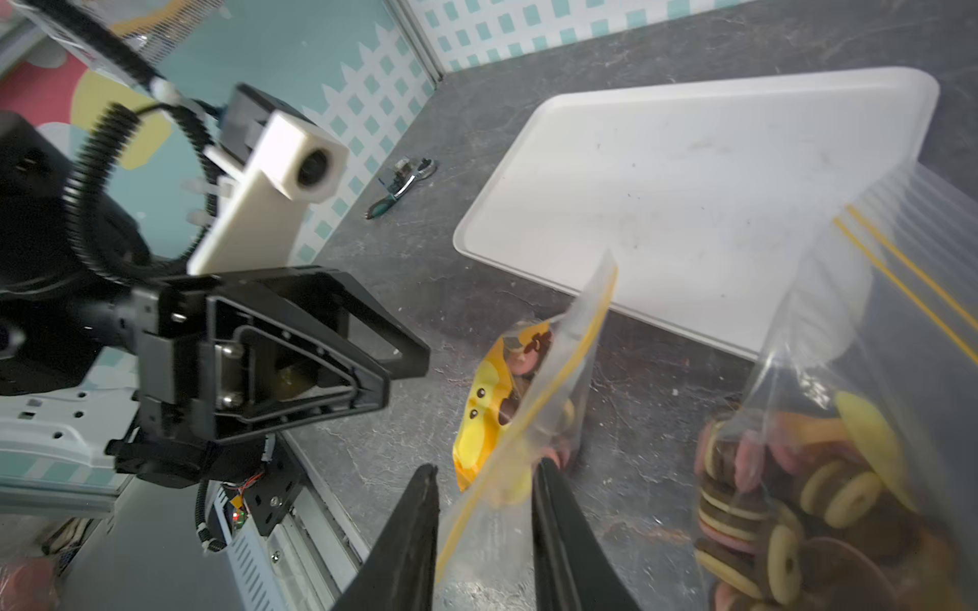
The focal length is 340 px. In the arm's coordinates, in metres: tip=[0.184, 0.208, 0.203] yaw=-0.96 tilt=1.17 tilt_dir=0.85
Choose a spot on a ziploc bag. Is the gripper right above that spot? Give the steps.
Ziploc bag: pixel (837, 510)
Going straight down, the gripper lands at: (619, 540)
Gap right in the picture: about 0.107 m
Gap up in the picture: about 0.006 m
Picture right, in the arm's axes = (cos(yaw), sin(yaw)) = (cos(-0.96), sin(-0.96)) = (0.574, -0.819)
Picture up, in the arm's axes = (-sin(yaw), cos(yaw)) = (0.819, 0.574)
Move = gap right * picture right + gap up * picture up = 0.107 * (0.574, -0.819) + 0.006 * (0.819, 0.574) = (0.066, -0.084) m
Target = tip + move = (0.184, 0.208) + (0.066, -0.084) = (0.250, 0.124) m
Distance to move = sqrt(0.066^2 + (-0.084)^2) = 0.107 m
Lined up (within 0.02 m)? 0.107 >= 0.02, so no
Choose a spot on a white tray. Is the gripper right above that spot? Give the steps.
White tray: pixel (698, 176)
Going straight down, the gripper lands at: (619, 540)
Gap right in the picture: about 0.139 m
Gap up in the picture: about 0.273 m
Picture right, in the arm's axes = (cos(yaw), sin(yaw)) = (cos(-0.96), sin(-0.96)) = (0.574, -0.819)
Picture up, in the arm's axes = (-sin(yaw), cos(yaw)) = (0.819, 0.574)
Move = gap right * picture right + gap up * picture up = 0.139 * (0.574, -0.819) + 0.273 * (0.819, 0.574) = (0.303, 0.043) m
Target = tip + move = (0.184, 0.208) + (0.303, 0.043) = (0.487, 0.251) m
Distance to move = sqrt(0.303^2 + 0.043^2) = 0.306 m
Lined up (within 0.02 m)? 0.306 >= 0.02, so no
